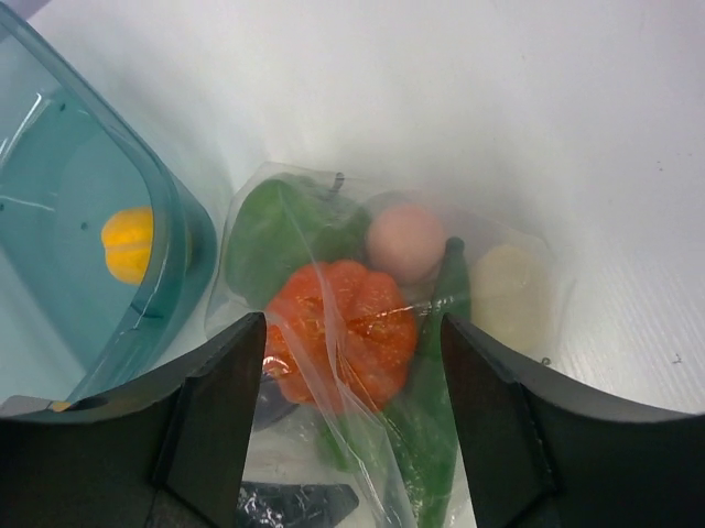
Question: How far left or right should I steer the arm to line up with the green pepper at pixel (294, 222) in cm? A rough figure will do. Reply in plain English.
Answer: That's 3 cm left.

Question: Does the ray from the fingers go within 5 cm of the bag at pixel (354, 264)? (yes/no)
Answer: Yes.

Question: With 3 cm more along my pointing direction, would I still be short of the bag at pixel (354, 264)? (yes/no)
Answer: Yes.

Question: how far away is the green pepper at pixel (294, 222) from the camera in this shot
In cm, please. A rough figure will do. Reply in plain English.
Answer: Its depth is about 23 cm.

